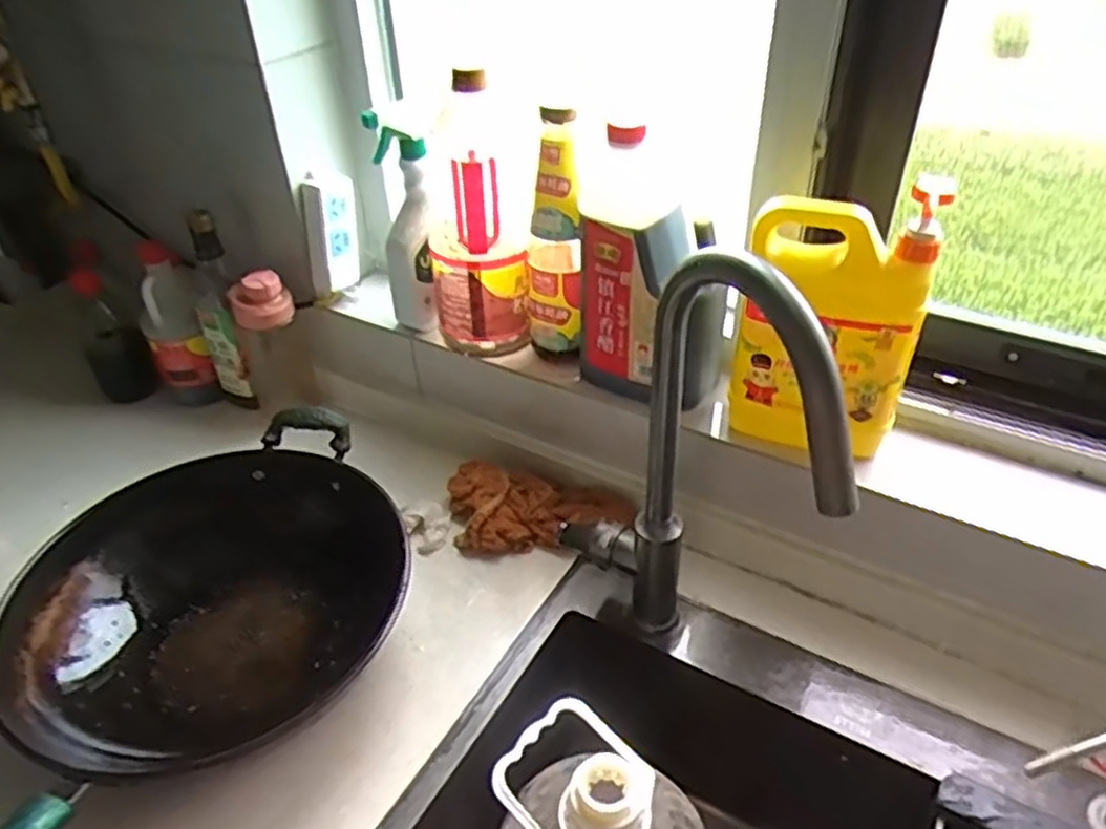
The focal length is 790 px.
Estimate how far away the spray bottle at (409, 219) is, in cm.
87.3
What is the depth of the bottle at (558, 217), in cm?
80.1
